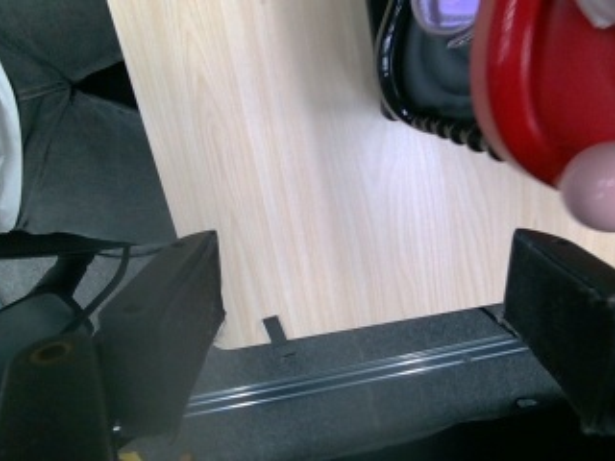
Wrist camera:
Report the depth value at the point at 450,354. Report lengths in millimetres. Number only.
1295

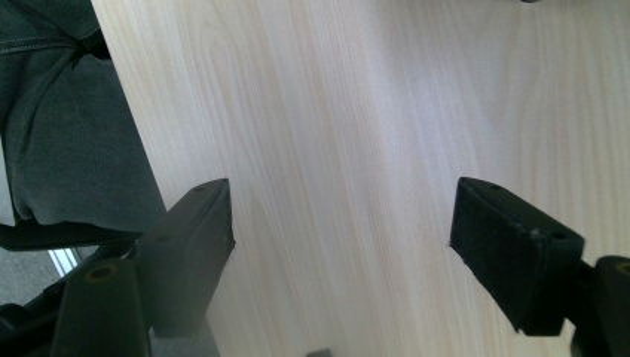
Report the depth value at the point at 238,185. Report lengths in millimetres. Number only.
235

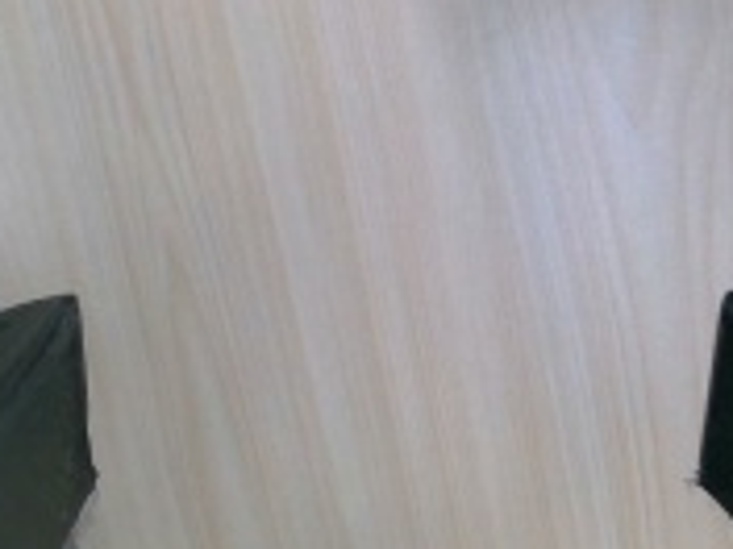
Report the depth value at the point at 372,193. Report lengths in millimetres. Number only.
323

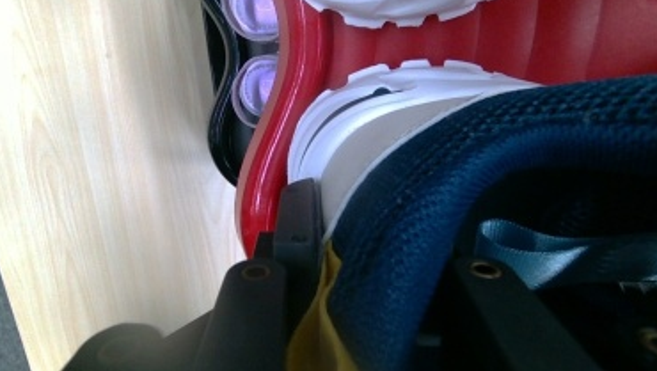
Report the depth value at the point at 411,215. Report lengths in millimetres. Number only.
75

